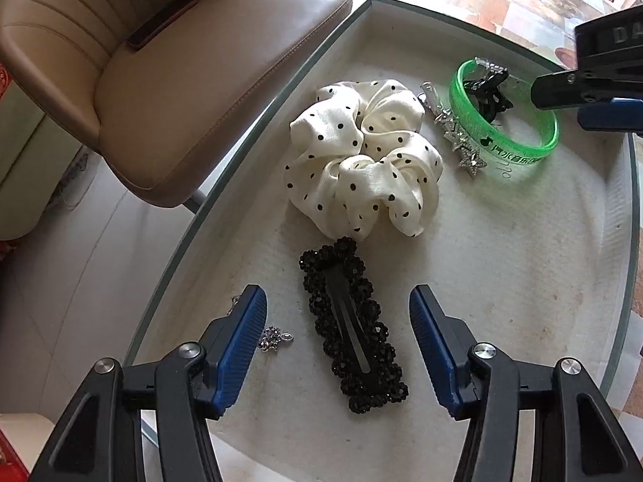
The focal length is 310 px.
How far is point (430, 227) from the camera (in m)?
0.15
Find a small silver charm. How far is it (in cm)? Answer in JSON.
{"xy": [272, 335], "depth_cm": 13.6}
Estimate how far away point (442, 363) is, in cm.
7.4
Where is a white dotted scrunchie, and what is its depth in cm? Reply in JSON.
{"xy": [379, 149], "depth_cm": 14.1}
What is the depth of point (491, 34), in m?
0.16
